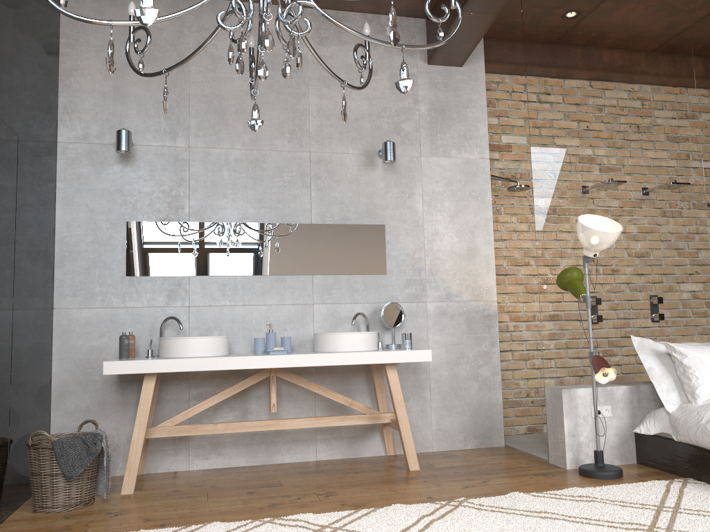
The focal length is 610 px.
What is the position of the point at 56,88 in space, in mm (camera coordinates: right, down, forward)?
(-2022, -1205, 4166)

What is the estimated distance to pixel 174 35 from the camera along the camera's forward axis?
4.43 m

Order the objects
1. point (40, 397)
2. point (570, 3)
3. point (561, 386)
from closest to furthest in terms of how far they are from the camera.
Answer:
point (40, 397), point (561, 386), point (570, 3)

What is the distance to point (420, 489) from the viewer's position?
11.4 feet

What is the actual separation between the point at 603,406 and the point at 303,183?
8.37 feet

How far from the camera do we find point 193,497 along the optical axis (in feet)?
11.3

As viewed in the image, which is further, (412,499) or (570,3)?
(570,3)

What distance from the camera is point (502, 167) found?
17.6 ft

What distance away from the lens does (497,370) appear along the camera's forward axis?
4.71 m

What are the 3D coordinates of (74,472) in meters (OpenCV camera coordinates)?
(-1.45, 1.07, 3.19)

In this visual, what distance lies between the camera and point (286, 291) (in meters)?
4.41

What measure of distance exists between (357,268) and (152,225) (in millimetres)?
1479

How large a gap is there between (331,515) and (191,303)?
1.89 meters

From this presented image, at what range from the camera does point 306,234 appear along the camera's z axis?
448 cm

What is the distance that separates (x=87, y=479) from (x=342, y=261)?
85.3 inches

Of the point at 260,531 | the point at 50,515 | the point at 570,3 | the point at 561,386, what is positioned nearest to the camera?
the point at 260,531

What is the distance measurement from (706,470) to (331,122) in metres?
3.30

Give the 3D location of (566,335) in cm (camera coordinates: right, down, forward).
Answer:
(144, 47, 417)

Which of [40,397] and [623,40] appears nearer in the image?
[40,397]

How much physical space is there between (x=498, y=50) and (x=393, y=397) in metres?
3.15

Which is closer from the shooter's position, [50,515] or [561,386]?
[50,515]

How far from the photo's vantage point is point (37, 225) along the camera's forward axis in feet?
12.1

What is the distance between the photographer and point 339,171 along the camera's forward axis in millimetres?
4600
